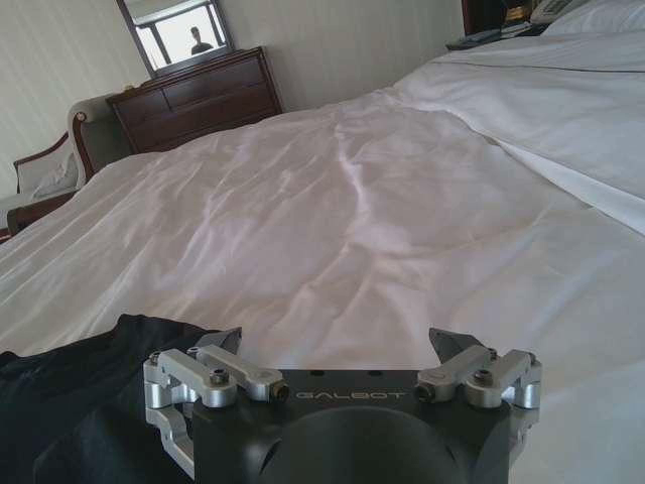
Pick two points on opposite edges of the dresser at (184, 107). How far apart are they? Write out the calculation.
Physical span: about 113.0 cm
Endpoints: (123, 128), (271, 78)
Span in pixels = sqrt((271 - 123)^2 + (128 - 78)^2) = 156 px
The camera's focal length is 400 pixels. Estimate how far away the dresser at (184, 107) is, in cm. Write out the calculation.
Depth = focal length * physical span / span in pixels = 400 * 113.0 / 156 = 289.7 cm
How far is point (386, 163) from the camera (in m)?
0.678
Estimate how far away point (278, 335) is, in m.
0.386
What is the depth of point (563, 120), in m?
0.519
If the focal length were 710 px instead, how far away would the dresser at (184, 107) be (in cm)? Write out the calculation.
Depth = focal length * physical span / span in pixels = 710 * 113.0 / 156 = 514.3 cm
